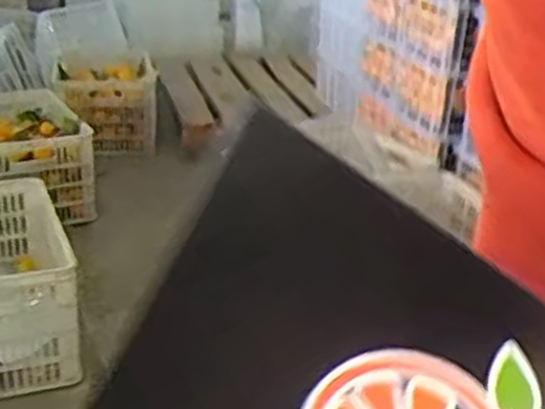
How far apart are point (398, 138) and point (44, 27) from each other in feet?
4.36

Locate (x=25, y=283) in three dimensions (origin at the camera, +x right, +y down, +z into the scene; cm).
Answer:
(-45.3, 14.5, 151.8)

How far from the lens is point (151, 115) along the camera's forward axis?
267.5 centimetres

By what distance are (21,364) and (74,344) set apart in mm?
105

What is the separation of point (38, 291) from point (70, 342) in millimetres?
123

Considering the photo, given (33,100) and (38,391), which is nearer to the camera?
(38,391)

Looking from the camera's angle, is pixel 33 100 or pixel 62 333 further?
pixel 33 100

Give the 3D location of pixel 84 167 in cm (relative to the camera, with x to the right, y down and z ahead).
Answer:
(-50.2, -9.8, 221.4)

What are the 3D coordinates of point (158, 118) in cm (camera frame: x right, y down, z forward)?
(-36.9, -27.8, 268.1)

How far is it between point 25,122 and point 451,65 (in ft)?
3.98

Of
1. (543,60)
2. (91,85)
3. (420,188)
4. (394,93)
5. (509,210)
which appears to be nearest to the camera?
(543,60)

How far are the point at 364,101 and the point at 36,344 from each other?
1196mm

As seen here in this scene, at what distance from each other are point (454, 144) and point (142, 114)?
108.4cm

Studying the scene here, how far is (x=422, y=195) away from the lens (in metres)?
1.94

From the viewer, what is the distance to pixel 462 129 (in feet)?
6.79

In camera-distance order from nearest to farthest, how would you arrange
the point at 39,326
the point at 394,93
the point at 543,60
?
the point at 543,60 < the point at 39,326 < the point at 394,93

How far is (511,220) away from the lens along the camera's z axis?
25.1 centimetres

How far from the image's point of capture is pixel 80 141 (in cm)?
220.5

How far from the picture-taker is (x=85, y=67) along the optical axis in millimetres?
2752

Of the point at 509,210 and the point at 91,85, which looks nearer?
the point at 509,210

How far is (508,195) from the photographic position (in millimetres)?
250

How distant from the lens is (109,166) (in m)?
2.67

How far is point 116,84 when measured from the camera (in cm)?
273.5
